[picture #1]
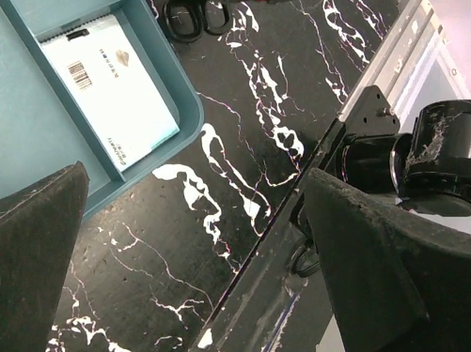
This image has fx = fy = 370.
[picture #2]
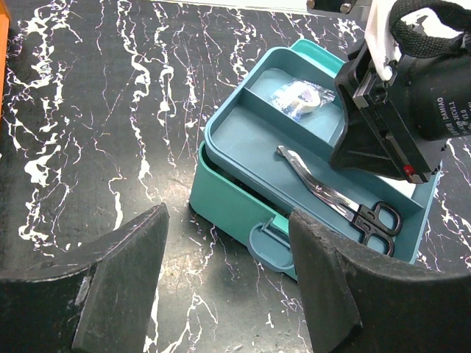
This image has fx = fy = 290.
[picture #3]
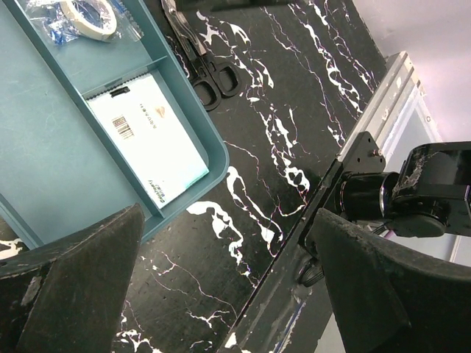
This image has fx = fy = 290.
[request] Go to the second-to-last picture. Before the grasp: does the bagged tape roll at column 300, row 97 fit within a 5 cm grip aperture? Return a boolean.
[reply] true
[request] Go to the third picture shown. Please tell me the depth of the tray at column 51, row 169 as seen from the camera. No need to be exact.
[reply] I'd estimate 20 cm.
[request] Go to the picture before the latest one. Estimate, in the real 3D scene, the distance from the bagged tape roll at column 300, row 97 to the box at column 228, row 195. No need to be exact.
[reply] About 12 cm.
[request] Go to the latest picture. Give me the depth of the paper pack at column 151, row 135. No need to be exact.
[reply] Approximately 23 cm.
